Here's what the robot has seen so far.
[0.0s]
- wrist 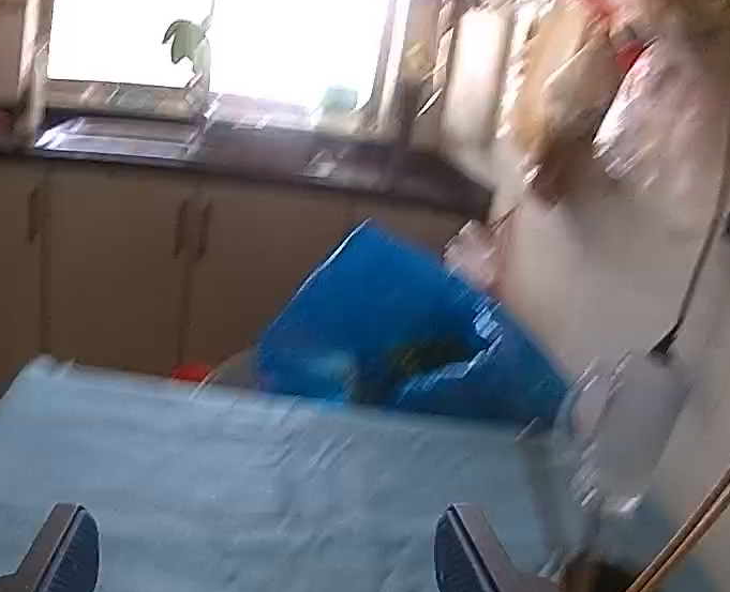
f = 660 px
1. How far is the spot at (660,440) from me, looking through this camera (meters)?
0.6 m
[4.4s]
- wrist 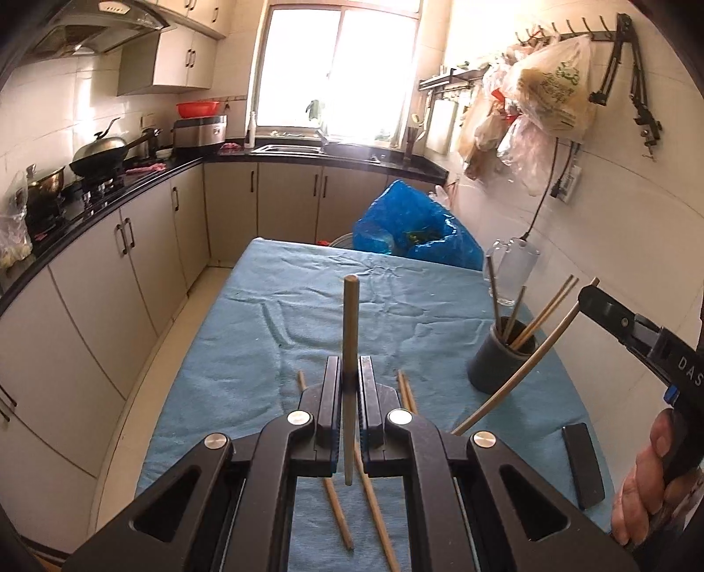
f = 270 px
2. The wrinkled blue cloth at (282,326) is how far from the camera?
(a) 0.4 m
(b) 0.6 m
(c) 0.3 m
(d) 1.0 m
a
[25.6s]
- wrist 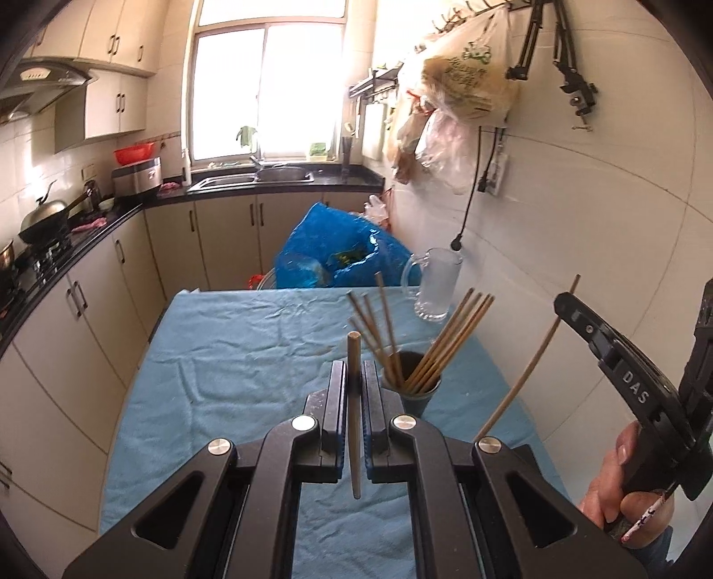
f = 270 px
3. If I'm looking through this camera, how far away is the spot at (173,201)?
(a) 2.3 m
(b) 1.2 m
b
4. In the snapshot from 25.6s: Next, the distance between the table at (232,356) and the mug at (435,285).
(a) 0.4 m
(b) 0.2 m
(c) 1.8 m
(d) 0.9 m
a
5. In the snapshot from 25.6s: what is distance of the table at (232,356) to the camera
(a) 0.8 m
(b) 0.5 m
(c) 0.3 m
b
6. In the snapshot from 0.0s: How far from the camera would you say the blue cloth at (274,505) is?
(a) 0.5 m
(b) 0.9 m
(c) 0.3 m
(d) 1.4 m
a
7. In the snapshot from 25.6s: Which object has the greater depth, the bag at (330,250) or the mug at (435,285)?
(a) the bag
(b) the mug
a
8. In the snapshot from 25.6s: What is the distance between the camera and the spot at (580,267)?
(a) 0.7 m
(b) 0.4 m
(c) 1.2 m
b
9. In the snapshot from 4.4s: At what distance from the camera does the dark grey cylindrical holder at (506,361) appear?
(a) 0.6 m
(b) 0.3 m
b
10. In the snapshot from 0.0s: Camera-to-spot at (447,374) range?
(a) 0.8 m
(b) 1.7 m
a
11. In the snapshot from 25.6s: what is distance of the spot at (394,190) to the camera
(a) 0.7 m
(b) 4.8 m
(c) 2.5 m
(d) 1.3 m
d
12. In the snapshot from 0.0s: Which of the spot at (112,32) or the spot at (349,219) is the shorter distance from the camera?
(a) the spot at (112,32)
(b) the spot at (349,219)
b
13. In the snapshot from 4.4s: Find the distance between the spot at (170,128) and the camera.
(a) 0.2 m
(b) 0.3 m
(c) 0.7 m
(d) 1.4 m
d
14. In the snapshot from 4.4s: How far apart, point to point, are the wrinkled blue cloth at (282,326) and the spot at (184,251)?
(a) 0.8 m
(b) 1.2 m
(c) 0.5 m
b
